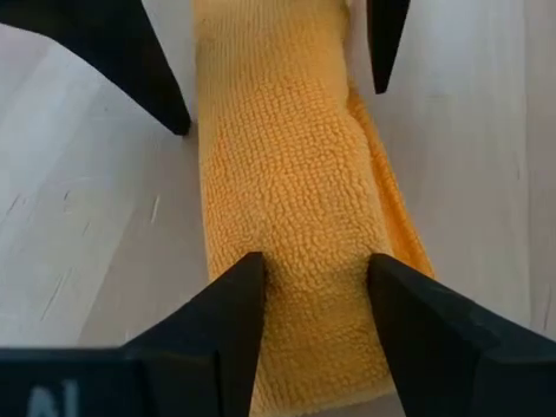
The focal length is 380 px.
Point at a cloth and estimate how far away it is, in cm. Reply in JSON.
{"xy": [303, 200], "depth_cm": 11.4}
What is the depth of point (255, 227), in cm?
11.5
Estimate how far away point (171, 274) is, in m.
0.138
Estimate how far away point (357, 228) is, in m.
0.111
